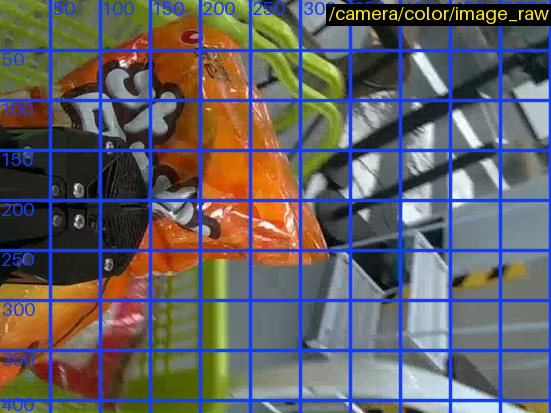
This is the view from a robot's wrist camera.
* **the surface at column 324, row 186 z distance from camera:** 2.23 meters
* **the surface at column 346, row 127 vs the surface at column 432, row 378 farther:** the surface at column 346, row 127
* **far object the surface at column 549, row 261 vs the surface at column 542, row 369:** the surface at column 549, row 261
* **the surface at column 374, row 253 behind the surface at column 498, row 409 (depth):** 2.14 meters
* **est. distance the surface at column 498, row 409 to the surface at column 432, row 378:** 0.04 meters
